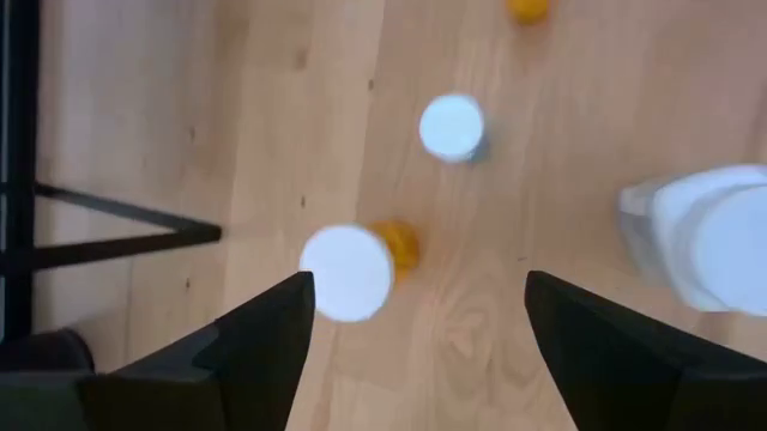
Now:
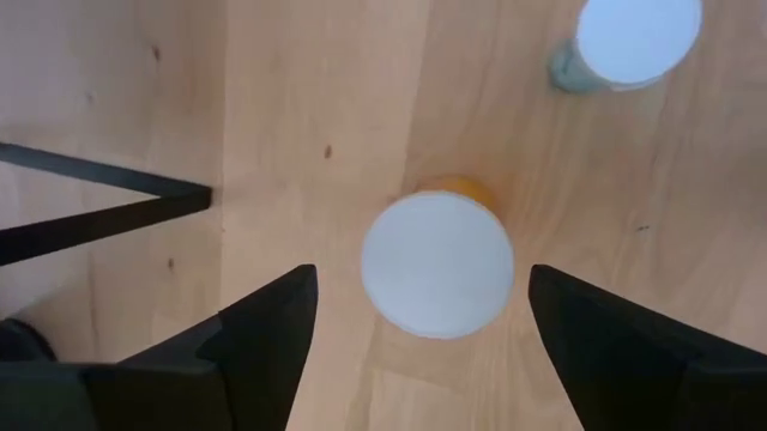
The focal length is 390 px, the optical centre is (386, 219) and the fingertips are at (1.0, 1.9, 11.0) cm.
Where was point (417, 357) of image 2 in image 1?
[366, 362]
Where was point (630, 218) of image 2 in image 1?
[513, 251]
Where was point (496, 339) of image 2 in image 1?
[423, 346]
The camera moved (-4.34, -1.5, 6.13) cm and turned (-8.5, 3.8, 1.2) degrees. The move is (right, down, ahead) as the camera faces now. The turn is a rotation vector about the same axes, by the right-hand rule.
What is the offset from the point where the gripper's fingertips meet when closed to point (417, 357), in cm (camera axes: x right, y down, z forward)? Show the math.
In image 1: (366, 362)
Lens distortion: small
Without the rotation = (366, 362) rotated by (8.5, -3.8, -1.2) degrees = (344, 300)
Disparity in x = 344 − 417 = -73 px
Pixels from centre = 344 − 386 = -42 px
Depth = (focal length × move right − pixels from centre × move ahead) / disparity = (390 × (-4.34) − (-42) × 6.13) / (-73) = (-1692.6 − (-257.46)) / (-73) = -1435.14 / (-73) = 19.7 cm
Right of the camera = (x − centre x) × depth / focal length = (417 − 386) × 19.7 / 390 = 1.6 cm
Down from the camera = (y − centre y) × depth / focal length = (357 − 219) × 19.7 / 390 = 7.0 cm
From the fingertips = (right, down, depth) − fingertips = (1.6, 7.0, 19.7) − (1.0, 1.9, 11.0) = (0.6, 5.1, 8.7) cm
Between the fingers? no
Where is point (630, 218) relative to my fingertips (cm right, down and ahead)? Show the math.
In image 1: (513, 251)
Lens distortion: small
Without the rotation = (513, 251) rotated by (8.5, -3.8, -1.2) degrees = (485, 191)
Disparity in x = 485 − 630 = -145 px
Pixels from centre = 485 − 386 = 99 px
Depth = (focal length × move right − pixels from centre × move ahead) / disparity = (390 × (-4.34) − 99 × 6.13) / (-145) = (-1692.6 − 606.87) / (-145) = -2299.47 / (-145) = 15.9 cm
Right of the camera ≈ 10.1 cm
Down from the camera ≈ 0.0 cm
From the fingertips = (right, down, depth) − fingertips = (10.1, 0.0, 15.9) − (1.0, 1.9, 11.0) = (9.1, -1.9, 4.9) cm
Between the fingers? no
